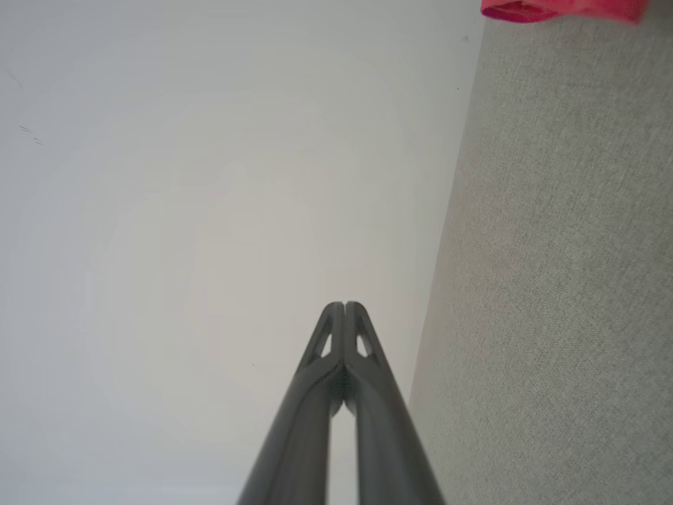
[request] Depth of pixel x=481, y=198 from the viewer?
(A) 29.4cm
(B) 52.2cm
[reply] (A) 29.4cm
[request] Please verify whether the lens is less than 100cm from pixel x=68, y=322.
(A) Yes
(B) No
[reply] (A) Yes
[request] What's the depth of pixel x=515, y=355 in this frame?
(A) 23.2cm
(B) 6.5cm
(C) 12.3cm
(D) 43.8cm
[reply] (A) 23.2cm
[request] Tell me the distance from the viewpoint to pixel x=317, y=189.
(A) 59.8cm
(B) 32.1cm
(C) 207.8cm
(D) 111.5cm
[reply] (A) 59.8cm
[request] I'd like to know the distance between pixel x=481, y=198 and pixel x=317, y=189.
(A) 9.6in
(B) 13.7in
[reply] (B) 13.7in
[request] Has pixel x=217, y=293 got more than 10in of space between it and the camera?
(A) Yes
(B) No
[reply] (A) Yes
